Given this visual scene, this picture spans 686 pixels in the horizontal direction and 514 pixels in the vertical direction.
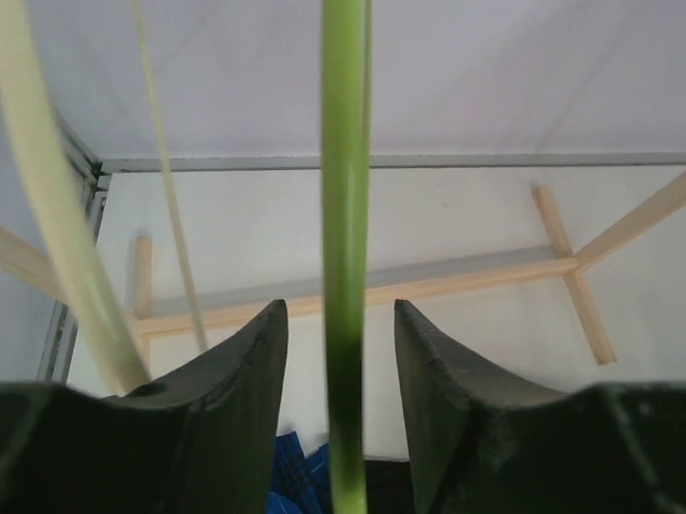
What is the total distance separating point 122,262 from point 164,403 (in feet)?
1.96

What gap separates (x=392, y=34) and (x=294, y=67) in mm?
127

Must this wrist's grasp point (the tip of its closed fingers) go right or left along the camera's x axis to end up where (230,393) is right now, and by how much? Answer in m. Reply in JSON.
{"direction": "left", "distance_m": 0.018}

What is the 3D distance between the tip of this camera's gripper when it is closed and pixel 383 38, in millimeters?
438

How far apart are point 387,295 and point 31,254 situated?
1.289ft

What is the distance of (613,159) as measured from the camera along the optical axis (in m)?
0.70

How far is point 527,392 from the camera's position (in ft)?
0.22

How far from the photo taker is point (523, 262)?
61.1cm

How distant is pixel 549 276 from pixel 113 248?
0.63 meters

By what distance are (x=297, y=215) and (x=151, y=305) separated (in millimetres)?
239

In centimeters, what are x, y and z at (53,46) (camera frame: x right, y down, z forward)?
(-33.8, -24.4, 47.6)

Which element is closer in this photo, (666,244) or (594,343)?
(594,343)

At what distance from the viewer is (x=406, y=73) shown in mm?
536

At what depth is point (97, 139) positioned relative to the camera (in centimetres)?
62.3

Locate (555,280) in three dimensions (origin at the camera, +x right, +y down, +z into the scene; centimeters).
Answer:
(30.4, 3.2, 60.2)

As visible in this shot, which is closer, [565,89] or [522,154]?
[565,89]

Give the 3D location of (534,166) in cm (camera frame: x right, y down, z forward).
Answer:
(31.2, -15.2, 68.8)

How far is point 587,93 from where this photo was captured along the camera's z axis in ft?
1.92

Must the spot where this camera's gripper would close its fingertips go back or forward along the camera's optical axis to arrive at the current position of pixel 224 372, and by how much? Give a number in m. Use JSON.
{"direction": "back", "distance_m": 0.066}

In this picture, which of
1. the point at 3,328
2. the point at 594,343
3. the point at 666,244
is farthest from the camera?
the point at 666,244

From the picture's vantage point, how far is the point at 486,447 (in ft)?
0.18

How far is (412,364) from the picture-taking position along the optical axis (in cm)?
10.5

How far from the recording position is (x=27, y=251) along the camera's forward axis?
31.6 centimetres

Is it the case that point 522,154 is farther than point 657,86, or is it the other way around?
point 522,154

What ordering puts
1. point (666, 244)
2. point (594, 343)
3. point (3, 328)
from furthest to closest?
1. point (666, 244)
2. point (594, 343)
3. point (3, 328)

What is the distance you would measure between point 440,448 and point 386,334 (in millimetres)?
488

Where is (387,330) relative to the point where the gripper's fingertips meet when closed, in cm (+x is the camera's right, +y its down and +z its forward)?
(5.7, 7.9, 41.0)
